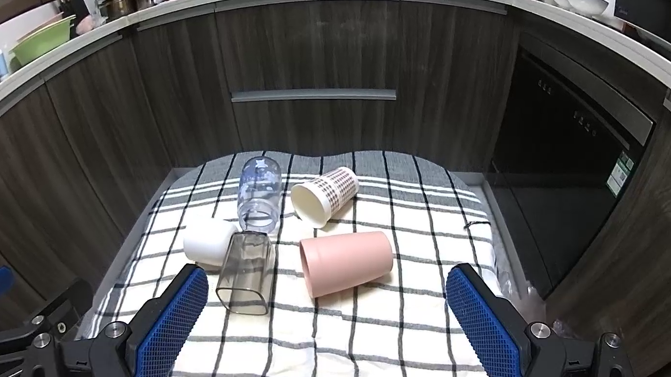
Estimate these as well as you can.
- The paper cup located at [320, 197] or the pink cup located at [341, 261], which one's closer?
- the pink cup
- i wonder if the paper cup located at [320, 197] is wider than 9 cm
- no
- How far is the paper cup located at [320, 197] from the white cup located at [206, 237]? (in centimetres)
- 16.6 cm
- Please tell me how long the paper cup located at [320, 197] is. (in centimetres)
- 10.8 cm
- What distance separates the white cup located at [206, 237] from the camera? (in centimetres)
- 36.9 cm
